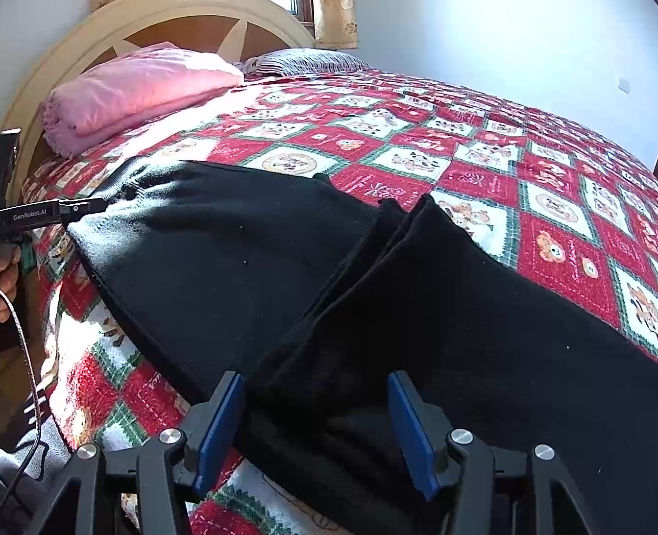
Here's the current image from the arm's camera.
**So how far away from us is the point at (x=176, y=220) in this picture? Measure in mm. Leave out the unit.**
204

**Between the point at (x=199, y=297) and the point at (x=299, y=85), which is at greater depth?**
point at (x=299, y=85)

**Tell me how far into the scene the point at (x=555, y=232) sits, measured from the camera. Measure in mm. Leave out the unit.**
213

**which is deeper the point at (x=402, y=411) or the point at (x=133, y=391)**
point at (x=133, y=391)

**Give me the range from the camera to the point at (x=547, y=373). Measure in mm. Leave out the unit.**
110

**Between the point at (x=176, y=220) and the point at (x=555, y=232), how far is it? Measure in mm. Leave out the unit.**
311

